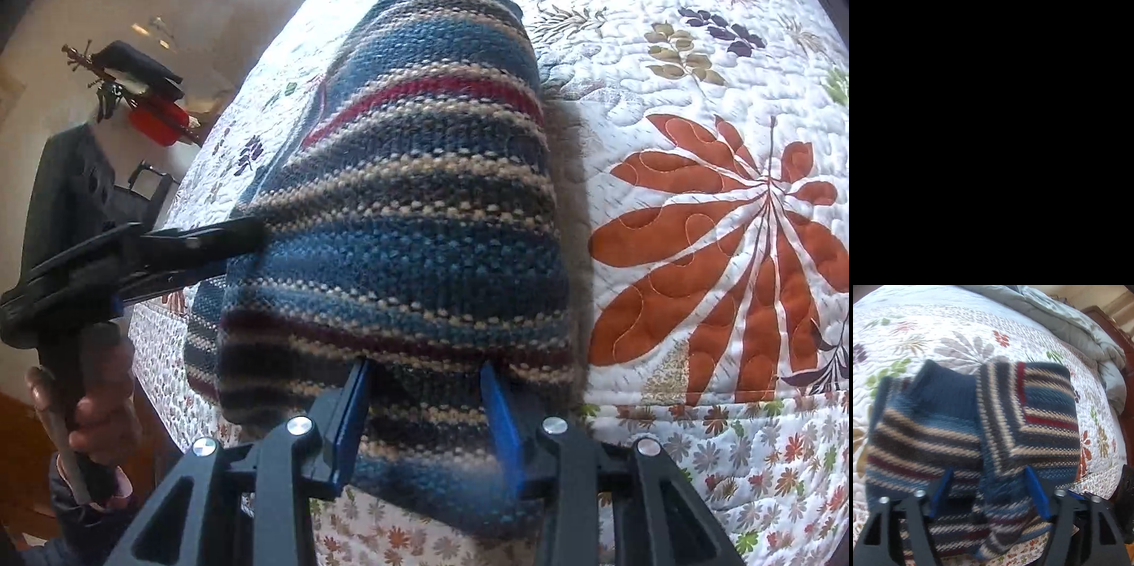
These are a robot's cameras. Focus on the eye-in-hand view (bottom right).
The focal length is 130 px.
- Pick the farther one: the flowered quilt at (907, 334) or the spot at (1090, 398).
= spot at (1090, 398)
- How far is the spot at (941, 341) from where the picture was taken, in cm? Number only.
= 23.5
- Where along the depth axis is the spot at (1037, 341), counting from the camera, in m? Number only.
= 0.430
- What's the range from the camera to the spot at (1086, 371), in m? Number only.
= 0.548
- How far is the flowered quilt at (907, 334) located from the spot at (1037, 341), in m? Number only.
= 0.449
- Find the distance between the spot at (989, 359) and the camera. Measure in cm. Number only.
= 26.4
